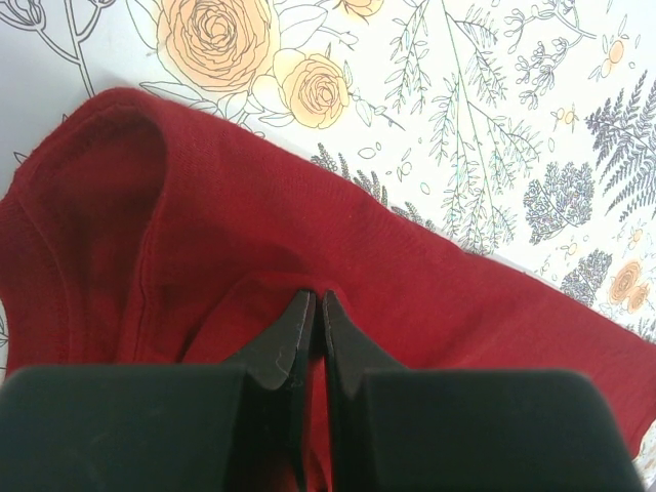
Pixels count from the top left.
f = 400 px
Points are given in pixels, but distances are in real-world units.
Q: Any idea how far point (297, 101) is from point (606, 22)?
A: about 179 mm
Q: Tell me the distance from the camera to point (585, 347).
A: about 328 mm
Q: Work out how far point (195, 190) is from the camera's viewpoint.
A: about 131 mm
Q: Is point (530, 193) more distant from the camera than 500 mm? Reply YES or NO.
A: NO
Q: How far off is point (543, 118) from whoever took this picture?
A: about 213 mm
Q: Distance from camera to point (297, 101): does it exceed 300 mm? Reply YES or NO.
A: NO
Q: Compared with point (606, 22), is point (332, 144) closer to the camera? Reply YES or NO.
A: YES
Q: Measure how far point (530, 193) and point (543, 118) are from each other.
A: about 42 mm
